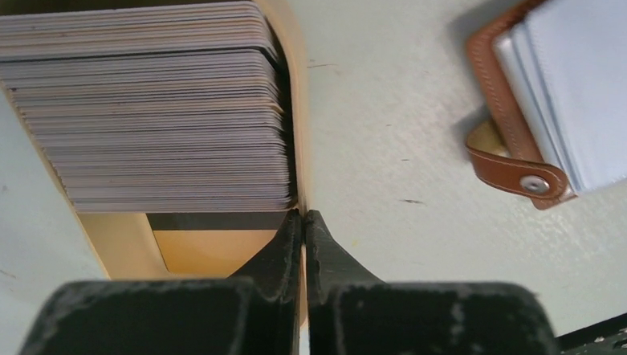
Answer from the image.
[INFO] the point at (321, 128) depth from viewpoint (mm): 164
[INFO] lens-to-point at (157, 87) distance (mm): 107
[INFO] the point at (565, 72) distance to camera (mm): 131
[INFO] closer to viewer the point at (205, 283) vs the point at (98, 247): point at (205, 283)
